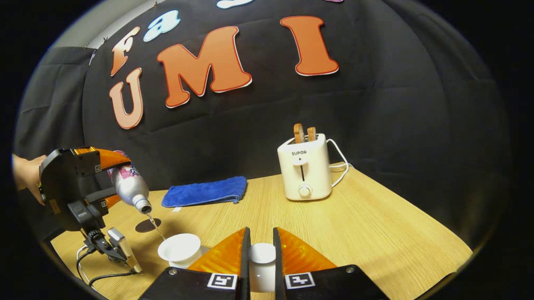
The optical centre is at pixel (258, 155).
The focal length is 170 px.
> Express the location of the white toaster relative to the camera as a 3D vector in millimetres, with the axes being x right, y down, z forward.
103, 3, 380
